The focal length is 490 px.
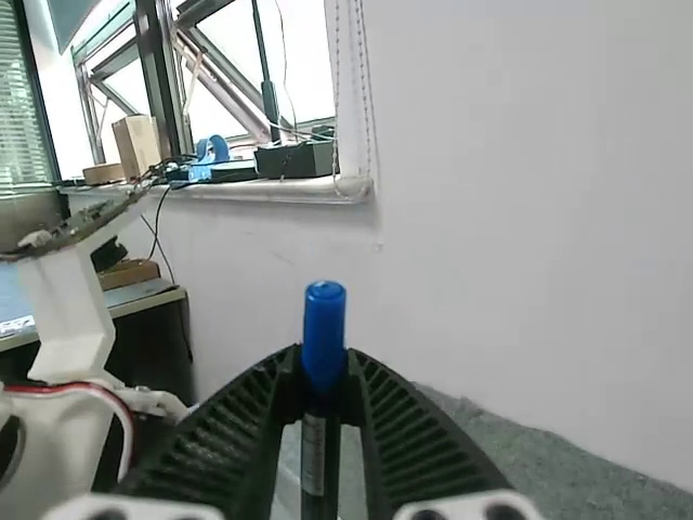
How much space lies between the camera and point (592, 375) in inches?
20.41

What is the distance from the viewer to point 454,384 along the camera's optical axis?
67.1 centimetres

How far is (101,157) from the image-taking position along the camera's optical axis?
84.13 inches

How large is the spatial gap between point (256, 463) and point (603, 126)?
452 millimetres

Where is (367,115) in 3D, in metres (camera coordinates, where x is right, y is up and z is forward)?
(0.014, 0.189, 0.635)

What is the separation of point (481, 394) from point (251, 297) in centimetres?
58.2

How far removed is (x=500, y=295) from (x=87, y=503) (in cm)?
54.8

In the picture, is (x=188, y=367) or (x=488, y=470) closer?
(x=488, y=470)

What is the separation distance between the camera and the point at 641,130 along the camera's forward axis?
0.417 m

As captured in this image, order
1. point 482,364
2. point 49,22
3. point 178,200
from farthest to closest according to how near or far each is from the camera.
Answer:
point 49,22 → point 178,200 → point 482,364

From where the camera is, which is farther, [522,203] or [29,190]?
[29,190]

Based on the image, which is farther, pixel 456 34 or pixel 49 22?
pixel 49 22

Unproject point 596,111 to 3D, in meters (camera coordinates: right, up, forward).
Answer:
(0.214, 0.134, 0.439)

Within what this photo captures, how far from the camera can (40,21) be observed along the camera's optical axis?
2.066 m

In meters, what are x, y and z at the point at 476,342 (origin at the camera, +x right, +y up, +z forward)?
(0.154, -0.105, 0.626)

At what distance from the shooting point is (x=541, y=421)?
579 millimetres

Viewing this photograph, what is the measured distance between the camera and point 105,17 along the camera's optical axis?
5.398 feet

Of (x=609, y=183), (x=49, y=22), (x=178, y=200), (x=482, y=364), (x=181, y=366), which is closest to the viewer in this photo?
(x=609, y=183)

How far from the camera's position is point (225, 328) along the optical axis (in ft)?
3.955

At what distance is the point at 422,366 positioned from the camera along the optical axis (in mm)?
712

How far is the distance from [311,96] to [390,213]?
458 mm

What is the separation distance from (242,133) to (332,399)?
4.132 ft

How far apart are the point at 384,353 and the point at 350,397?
2.172 ft
